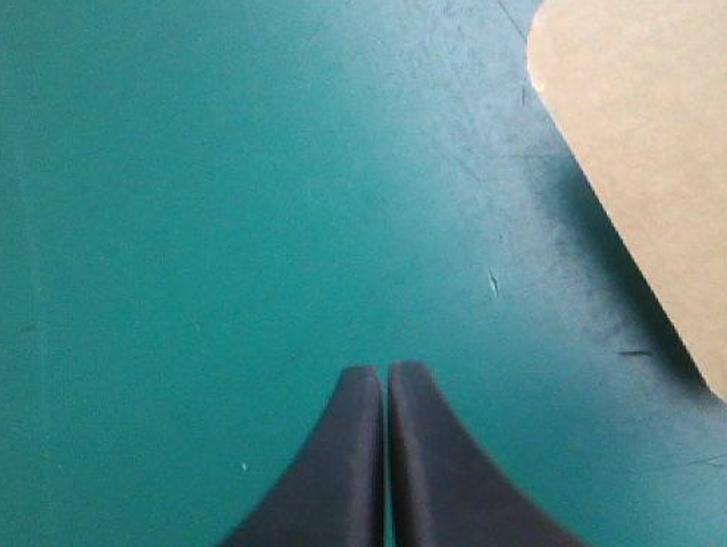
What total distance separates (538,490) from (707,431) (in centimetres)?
5.7

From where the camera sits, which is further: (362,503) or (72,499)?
(72,499)

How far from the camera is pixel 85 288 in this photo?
0.990ft

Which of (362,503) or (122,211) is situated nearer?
(362,503)

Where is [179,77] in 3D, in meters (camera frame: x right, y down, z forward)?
(-0.076, -0.081, 0.298)

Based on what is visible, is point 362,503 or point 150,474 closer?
point 362,503

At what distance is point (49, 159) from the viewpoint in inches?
12.29

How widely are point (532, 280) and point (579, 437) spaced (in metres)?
0.054

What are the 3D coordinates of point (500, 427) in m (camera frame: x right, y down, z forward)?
(0.047, 0.052, 0.252)

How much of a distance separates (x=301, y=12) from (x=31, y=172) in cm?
13.5

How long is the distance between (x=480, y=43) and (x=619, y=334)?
0.115m

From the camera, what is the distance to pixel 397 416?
0.099 metres

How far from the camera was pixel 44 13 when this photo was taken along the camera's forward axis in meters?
0.319

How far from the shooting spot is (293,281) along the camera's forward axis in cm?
27.7

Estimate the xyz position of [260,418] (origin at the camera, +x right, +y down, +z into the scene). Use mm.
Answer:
(-38, 54, 276)

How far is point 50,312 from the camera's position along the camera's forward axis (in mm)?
305

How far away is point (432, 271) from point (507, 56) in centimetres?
8.3

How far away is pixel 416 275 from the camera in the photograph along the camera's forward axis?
264 mm

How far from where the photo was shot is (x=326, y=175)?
0.907 ft

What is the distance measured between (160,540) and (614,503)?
0.165 m

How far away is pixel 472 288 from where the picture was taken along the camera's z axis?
0.846ft
